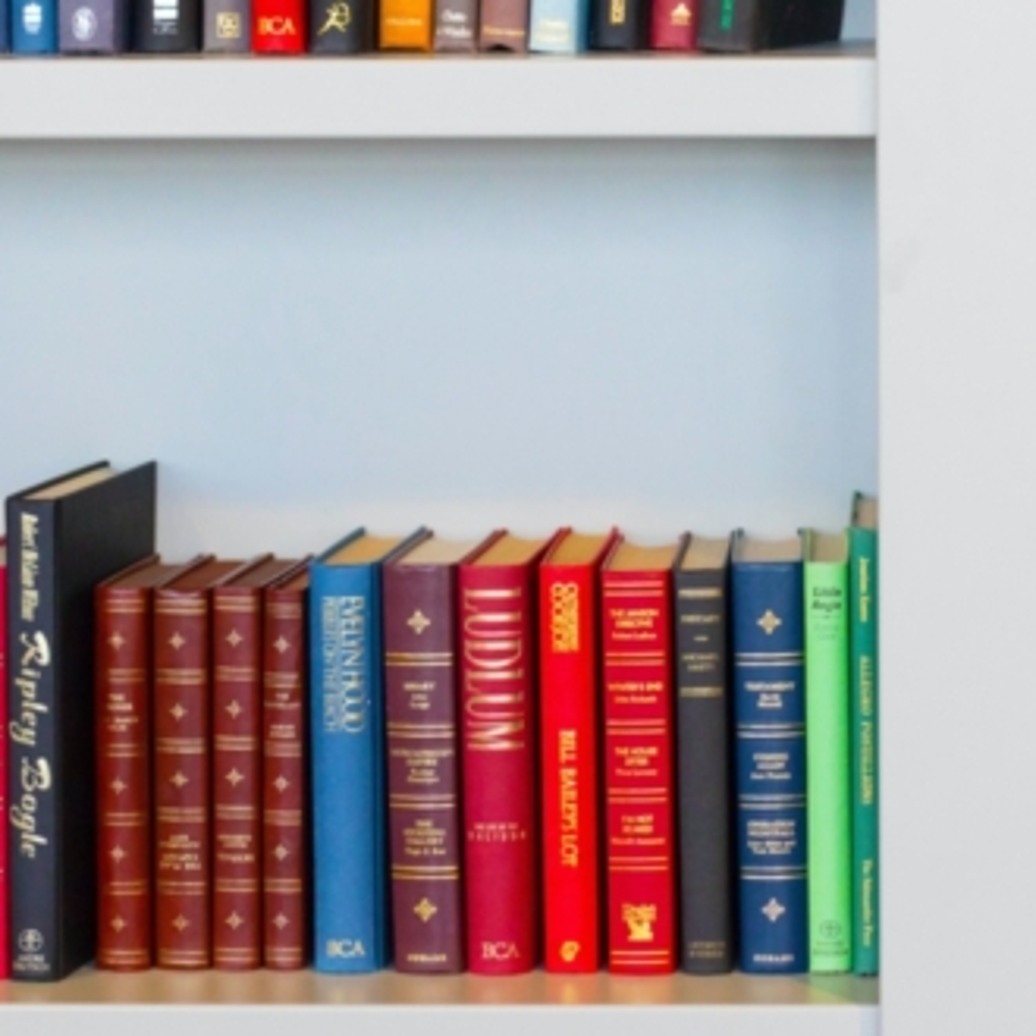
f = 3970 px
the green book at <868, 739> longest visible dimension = 0.7ft
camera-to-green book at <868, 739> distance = 6.1ft
